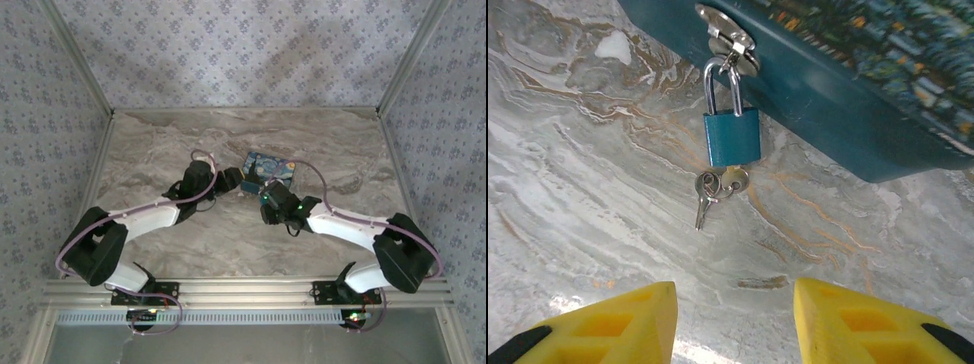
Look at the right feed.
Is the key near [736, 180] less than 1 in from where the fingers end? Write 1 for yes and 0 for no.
0
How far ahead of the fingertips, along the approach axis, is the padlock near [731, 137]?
Roughly 5.8 cm.
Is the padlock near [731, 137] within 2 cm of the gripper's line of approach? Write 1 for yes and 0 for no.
0
